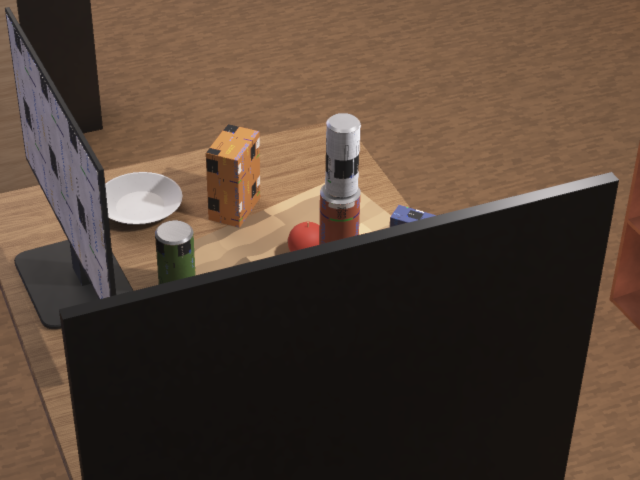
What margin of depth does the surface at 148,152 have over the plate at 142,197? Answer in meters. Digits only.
1.34
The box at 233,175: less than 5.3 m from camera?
Yes
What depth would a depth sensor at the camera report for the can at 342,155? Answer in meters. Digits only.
2.23
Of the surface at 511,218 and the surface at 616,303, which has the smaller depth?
surface at 511,218
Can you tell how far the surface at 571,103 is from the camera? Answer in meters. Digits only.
4.29
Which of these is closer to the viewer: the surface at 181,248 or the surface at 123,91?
surface at 181,248
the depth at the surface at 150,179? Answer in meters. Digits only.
2.74
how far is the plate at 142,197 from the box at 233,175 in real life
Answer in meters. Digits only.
0.23
